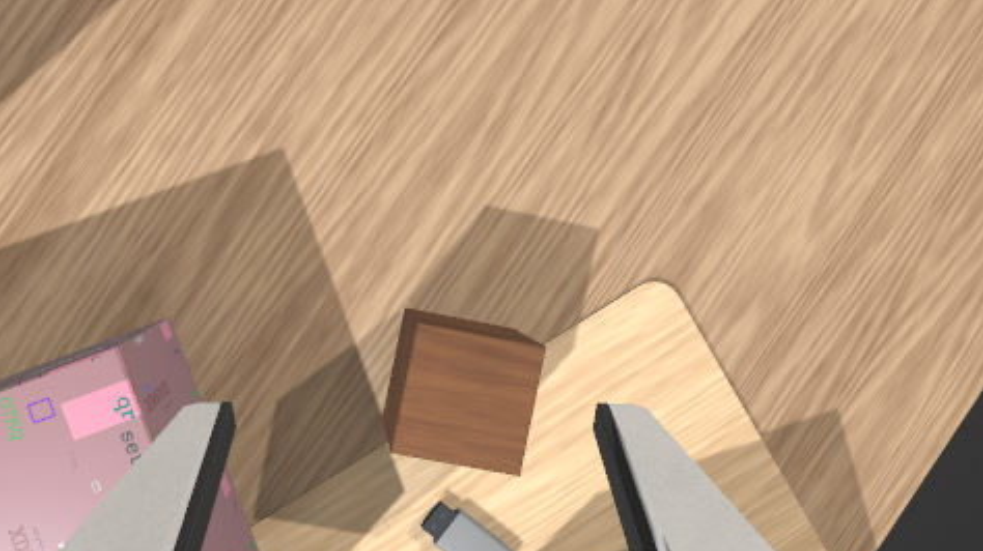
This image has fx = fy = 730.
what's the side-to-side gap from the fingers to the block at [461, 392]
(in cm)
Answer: 2.0 cm right or so.
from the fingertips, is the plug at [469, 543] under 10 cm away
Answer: No.
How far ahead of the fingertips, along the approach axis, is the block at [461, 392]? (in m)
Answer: I'd say 0.118 m.
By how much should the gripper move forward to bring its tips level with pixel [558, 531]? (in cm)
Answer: Looks like 13.0 cm.
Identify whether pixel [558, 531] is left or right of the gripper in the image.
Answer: Looks like right.
